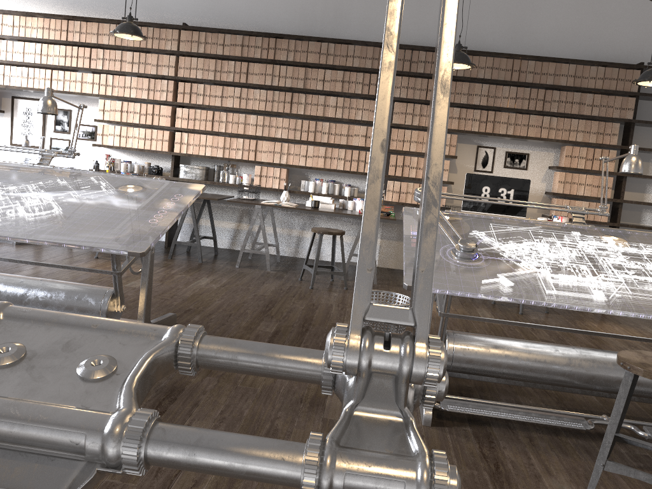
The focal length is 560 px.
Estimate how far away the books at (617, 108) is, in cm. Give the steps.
Opposite edges: (619, 96), (615, 117)
Physical size ~ 22.6 cm
Size in the image = sqrt((619 - 615)**2 + (117 - 96)**2) = 21 px
Distance = focal length * physical size / size in the image = 560 * 22.6 / 21 = 602.7 cm
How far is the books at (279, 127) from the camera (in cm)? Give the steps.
Opposite edges: (280, 117), (277, 137)
Physical size ~ 22.3 cm
Size in the image = sqrt((280 - 277)**2 + (137 - 117)**2) = 20 px
Distance = focal length * physical size / size in the image = 560 * 22.3 / 20 = 624.4 cm
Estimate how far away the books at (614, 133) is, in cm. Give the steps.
Opposite edges: (616, 123), (613, 144)
Physical size ~ 23.0 cm
Size in the image = sqrt((616 - 613)**2 + (144 - 123)**2) = 21 px
Distance = focal length * physical size / size in the image = 560 * 23.0 / 21 = 613.3 cm
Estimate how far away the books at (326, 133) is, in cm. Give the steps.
Opposite edges: (326, 121), (324, 142)
Physical size ~ 22.6 cm
Size in the image = sqrt((326 - 324)**2 + (142 - 121)**2) = 21 px
Distance = focal length * physical size / size in the image = 560 * 22.6 / 21 = 602.7 cm
